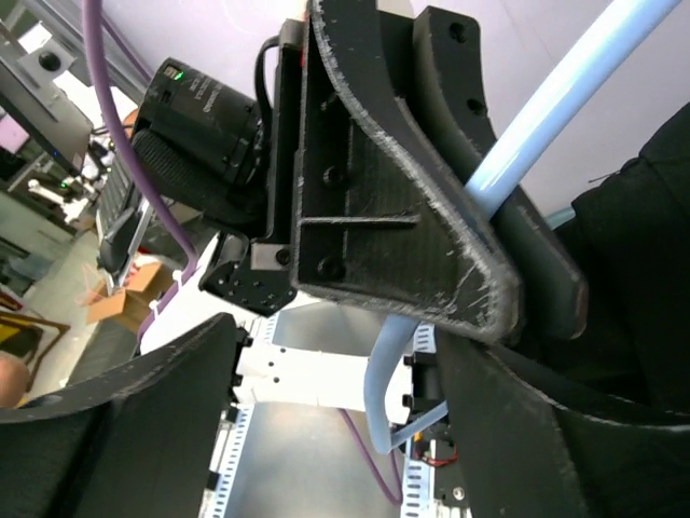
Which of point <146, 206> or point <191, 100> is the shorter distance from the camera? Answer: point <191, 100>
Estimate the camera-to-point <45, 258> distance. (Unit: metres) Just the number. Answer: 5.104
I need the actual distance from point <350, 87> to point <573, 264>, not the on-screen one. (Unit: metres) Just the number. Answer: 0.072
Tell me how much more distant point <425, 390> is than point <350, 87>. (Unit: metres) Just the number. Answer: 0.340
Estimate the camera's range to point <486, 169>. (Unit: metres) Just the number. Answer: 0.098
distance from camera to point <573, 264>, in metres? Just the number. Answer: 0.087
